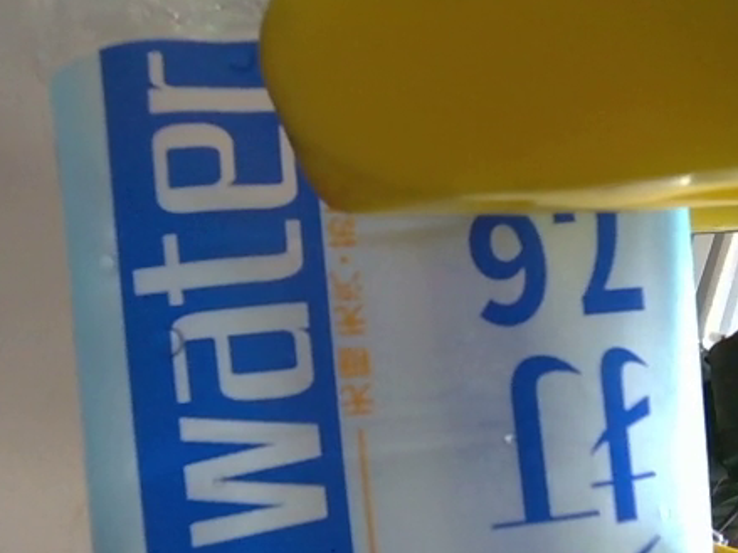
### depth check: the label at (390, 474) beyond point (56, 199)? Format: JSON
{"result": false}

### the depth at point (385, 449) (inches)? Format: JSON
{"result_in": 2.2}

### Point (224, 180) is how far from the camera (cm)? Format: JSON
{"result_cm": 5.8}

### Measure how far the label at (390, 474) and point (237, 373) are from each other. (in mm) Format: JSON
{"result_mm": 15}

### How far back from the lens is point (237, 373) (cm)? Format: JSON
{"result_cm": 5.6}

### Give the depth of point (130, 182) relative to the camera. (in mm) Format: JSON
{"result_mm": 59}

